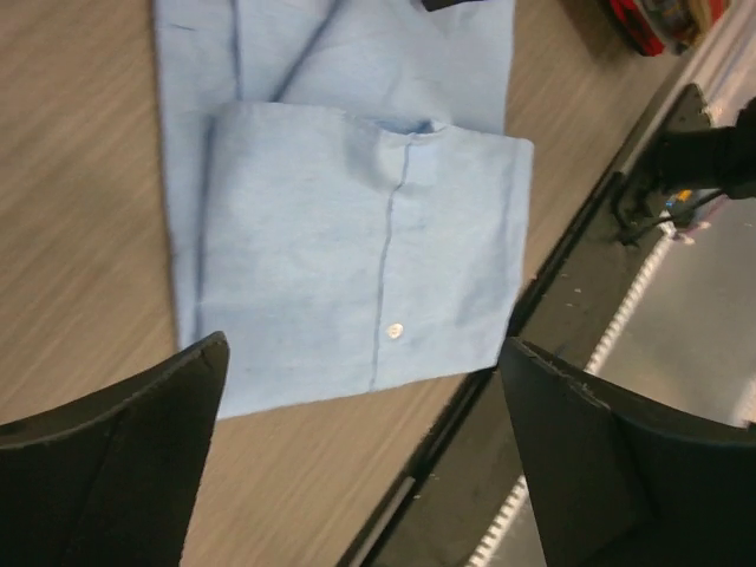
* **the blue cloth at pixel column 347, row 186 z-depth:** 28 centimetres
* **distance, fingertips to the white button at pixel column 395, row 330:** 18 centimetres
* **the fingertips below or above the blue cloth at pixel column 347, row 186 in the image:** below
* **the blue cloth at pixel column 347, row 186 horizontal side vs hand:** left
